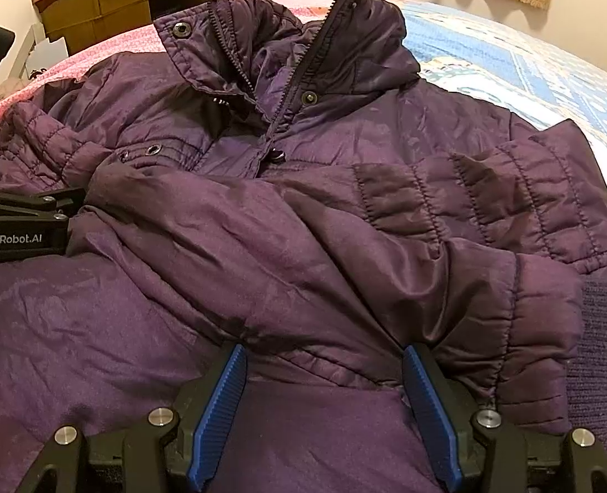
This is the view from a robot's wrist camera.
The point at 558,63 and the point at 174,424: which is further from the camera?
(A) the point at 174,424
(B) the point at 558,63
B
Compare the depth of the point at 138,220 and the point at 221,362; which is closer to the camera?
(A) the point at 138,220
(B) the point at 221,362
B
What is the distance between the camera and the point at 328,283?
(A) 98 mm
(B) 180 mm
A
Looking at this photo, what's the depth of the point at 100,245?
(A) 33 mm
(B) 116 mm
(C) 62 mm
B
